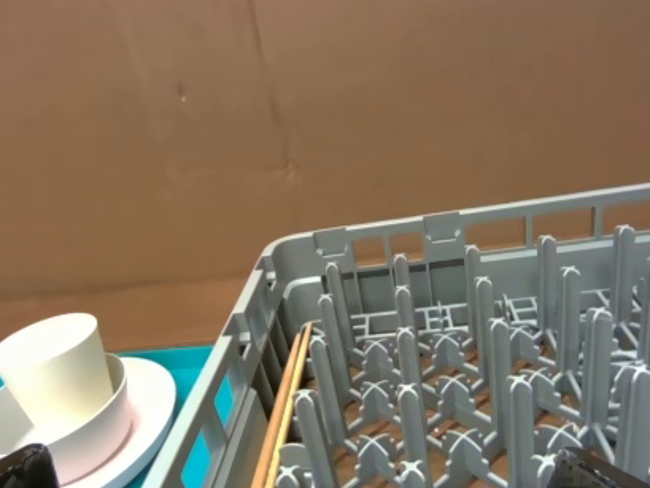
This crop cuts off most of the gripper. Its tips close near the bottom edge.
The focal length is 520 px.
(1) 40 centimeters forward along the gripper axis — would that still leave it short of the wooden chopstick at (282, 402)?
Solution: no
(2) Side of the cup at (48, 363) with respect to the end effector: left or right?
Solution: left
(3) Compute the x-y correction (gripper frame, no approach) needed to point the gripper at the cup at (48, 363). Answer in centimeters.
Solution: 17.5 centimeters to the left and 12.5 centimeters down
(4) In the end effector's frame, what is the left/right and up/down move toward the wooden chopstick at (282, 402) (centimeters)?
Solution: 1.5 centimeters to the left and 15.8 centimeters down
